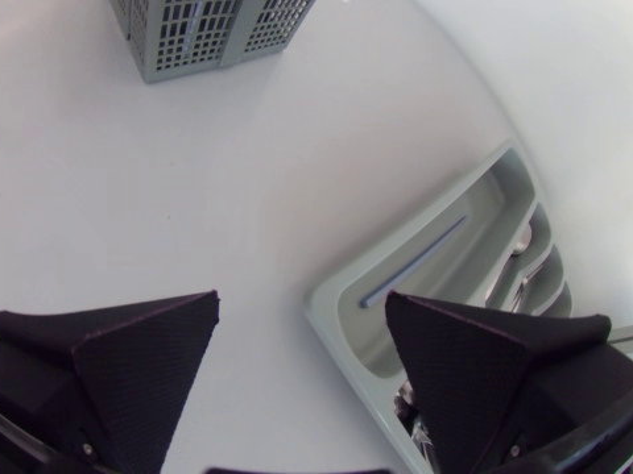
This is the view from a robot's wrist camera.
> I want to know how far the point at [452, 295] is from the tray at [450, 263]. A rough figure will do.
Approximately 51 millimeters.
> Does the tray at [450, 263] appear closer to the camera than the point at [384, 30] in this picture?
Yes.
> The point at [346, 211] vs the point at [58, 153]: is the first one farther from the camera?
Yes.
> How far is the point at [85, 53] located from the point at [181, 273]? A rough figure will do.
Approximately 209 millimeters.
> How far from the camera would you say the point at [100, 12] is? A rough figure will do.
Approximately 170 millimeters.
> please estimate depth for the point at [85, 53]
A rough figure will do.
Approximately 159 millimeters.
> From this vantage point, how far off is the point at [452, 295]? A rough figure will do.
Approximately 238 millimeters.
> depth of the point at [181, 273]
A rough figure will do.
Approximately 169 millimeters.
